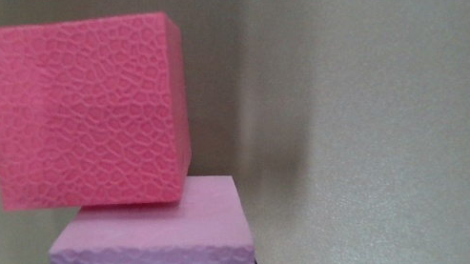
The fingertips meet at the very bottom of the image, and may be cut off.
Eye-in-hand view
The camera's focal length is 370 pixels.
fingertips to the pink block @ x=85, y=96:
0.09 meters.
